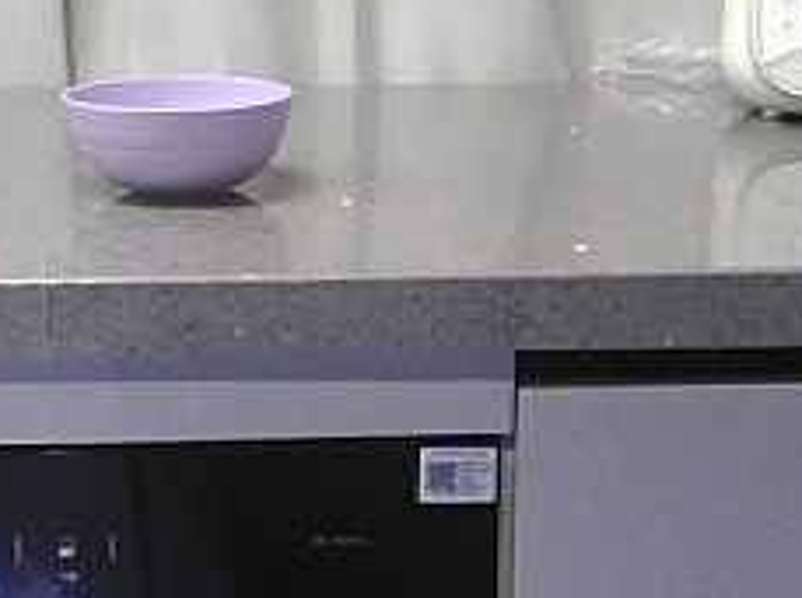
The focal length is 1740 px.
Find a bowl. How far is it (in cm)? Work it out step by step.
Pixel: (180, 138)
Edge pixels: (71, 134), (281, 134)
Apparent size = 281 - 71 = 210 px
Real size ≈ 11.8 cm
Distance from the camera = focal length × real size / apparent size = 1740 × 11.8 / 210 = 97.8 cm
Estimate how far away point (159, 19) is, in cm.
144.0
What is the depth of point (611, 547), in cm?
89.6
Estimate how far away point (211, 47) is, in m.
1.440
